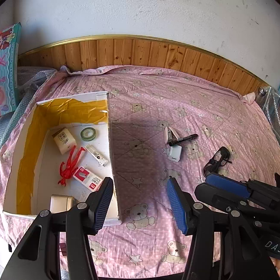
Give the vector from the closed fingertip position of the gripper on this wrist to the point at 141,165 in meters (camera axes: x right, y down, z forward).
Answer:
(0.004, 0.026, 0.214)

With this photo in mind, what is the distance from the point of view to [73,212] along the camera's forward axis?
0.066 meters

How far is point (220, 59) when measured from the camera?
566 mm

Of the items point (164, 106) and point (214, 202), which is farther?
point (164, 106)

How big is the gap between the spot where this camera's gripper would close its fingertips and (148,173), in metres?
0.207

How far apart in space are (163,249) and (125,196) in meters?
0.154

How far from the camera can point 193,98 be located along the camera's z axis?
23.42 inches

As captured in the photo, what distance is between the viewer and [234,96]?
72.1cm

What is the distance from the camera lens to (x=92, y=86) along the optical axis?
53.9 centimetres

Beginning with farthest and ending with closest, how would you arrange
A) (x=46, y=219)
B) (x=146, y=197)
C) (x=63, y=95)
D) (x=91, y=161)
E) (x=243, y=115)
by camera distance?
(x=243, y=115) → (x=63, y=95) → (x=91, y=161) → (x=146, y=197) → (x=46, y=219)

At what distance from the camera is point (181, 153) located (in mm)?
362

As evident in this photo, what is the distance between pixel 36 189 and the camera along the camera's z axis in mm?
249

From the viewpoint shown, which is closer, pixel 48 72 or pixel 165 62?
pixel 48 72

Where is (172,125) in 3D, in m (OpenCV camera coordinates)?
(0.113, -0.051, 0.451)

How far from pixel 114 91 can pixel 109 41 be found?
11.53 inches

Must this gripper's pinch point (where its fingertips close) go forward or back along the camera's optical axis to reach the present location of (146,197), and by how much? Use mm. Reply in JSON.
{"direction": "forward", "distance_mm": 160}

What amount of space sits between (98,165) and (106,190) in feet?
0.808

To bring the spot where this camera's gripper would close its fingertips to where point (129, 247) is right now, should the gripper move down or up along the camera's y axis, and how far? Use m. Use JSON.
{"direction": "down", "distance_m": 0.181}

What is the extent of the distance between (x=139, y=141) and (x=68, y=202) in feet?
0.842

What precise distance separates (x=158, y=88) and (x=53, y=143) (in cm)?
50.4

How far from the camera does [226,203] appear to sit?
8.6cm

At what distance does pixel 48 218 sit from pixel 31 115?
0.342 m

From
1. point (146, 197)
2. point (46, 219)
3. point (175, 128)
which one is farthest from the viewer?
point (175, 128)

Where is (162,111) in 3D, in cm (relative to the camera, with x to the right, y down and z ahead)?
(8.5, -10.9, 48.9)

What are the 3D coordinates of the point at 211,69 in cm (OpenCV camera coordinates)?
(42.4, -43.1, 62.7)

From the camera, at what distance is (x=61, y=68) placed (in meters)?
0.581

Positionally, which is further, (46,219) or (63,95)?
(63,95)
